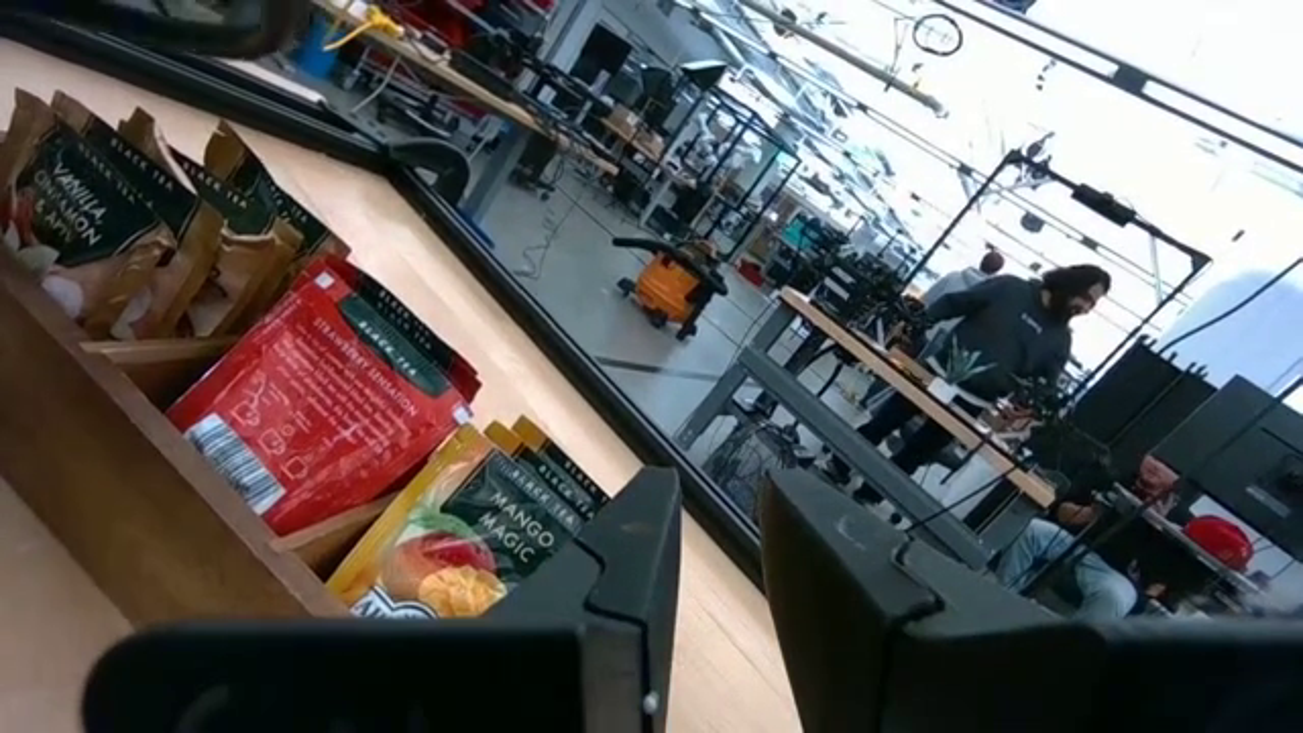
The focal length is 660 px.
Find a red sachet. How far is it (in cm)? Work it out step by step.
Location: (322, 408)
Edge pixels: (252, 329), (402, 478)
Span in pixels = √((402 - 252)² + (478 - 329)²) = 211 px
Physical span ≈ 6.2 cm
Distance = focal length × physical span / span in pixels = 660 × 6.2 / 211 = 19.4 cm
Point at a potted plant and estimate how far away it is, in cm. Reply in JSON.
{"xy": [957, 363], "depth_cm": 253.2}
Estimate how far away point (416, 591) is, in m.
0.178
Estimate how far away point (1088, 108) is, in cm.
334.9
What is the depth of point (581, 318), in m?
3.403
